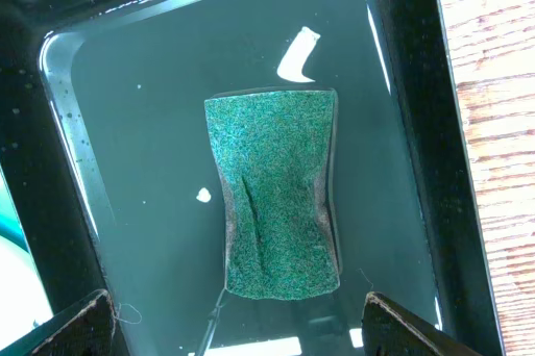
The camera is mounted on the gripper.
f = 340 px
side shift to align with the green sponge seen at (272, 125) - right: 1.5 centimeters
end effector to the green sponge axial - 6.8 centimeters
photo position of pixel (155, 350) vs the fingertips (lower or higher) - lower
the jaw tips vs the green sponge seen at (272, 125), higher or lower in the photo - lower
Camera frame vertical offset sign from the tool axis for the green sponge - up
